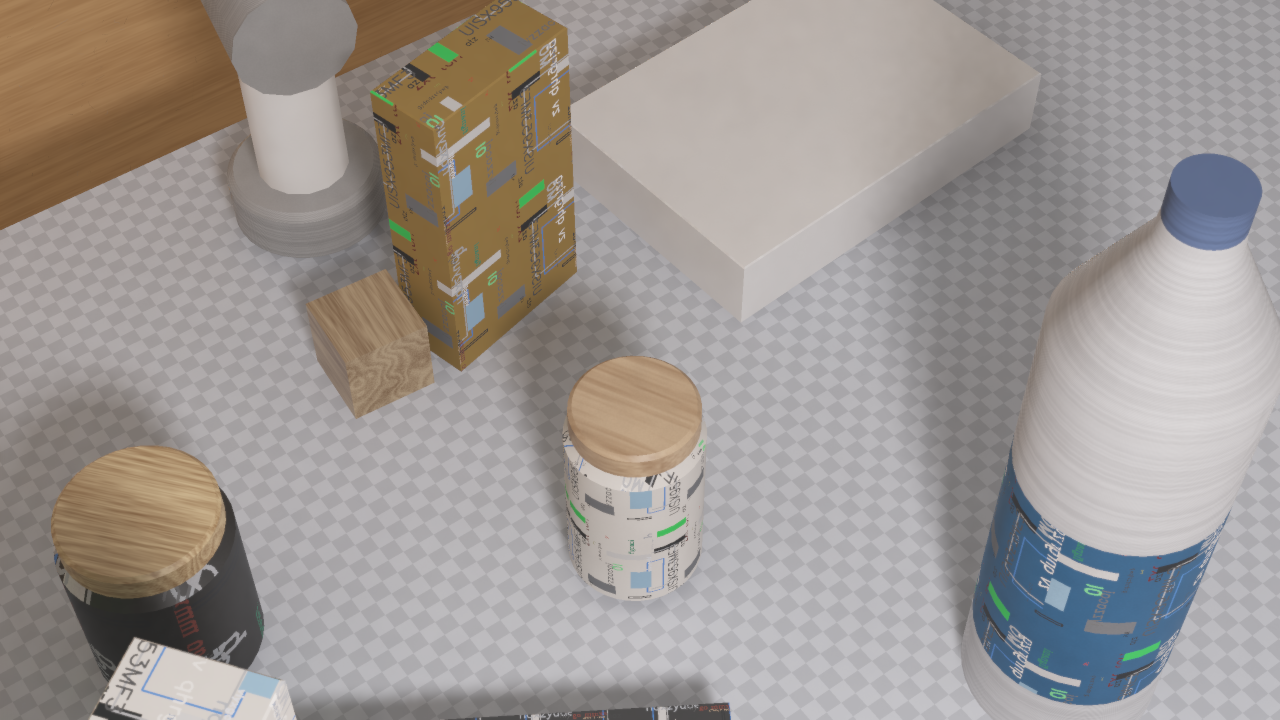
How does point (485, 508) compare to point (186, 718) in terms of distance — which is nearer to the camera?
point (186, 718)

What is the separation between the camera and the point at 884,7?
109.5 centimetres

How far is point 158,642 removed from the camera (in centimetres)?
80.6

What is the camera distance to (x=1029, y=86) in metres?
1.060

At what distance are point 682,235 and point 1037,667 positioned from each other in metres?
0.315

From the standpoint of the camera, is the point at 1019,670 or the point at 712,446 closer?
the point at 1019,670

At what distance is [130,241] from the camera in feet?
3.403

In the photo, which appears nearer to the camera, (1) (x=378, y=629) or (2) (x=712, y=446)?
(1) (x=378, y=629)

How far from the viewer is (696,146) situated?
1023 millimetres

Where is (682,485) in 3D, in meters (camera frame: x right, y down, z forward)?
(0.019, 0.055, 0.826)

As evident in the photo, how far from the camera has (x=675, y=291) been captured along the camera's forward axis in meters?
1.014

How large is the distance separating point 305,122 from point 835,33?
31.0 centimetres

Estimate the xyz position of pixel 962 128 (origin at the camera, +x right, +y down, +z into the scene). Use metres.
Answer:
(0.176, -0.126, 1.035)

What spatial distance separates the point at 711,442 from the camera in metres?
0.950

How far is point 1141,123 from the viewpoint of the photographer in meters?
1.096

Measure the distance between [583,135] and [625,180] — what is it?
36 mm

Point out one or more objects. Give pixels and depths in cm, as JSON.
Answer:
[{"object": "jar", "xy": [634, 477], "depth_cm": 81.2}]

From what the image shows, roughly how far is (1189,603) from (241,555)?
0.402 metres
